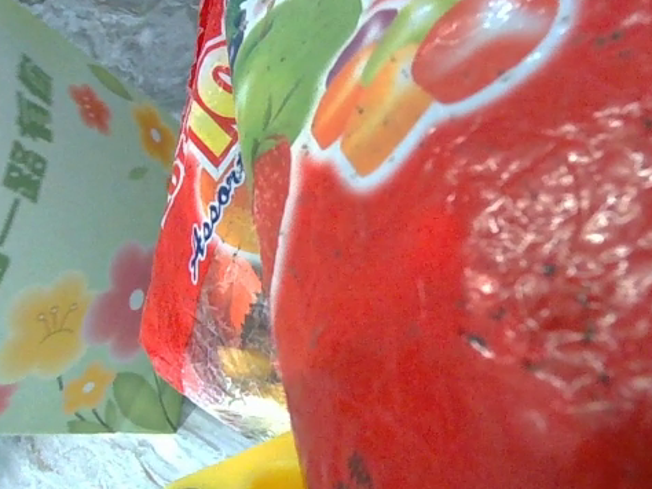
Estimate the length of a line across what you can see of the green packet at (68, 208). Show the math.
Actual size: about 20.6 cm
Opposite edges: (68, 42), (68, 431)
Size in pixels = 431 - 42 = 389 px
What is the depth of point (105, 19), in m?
0.523
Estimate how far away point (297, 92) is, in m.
0.075
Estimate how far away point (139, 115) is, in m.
0.323
